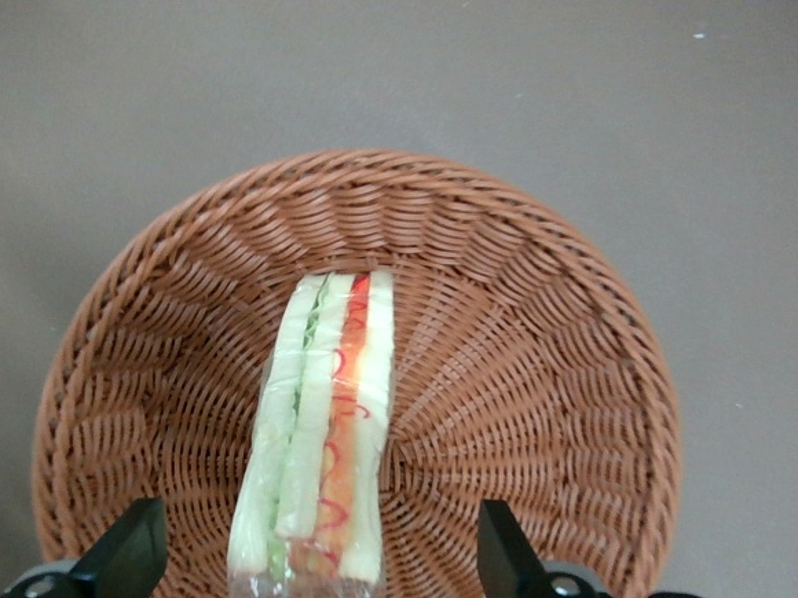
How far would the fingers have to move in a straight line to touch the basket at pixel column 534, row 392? About 159mm.
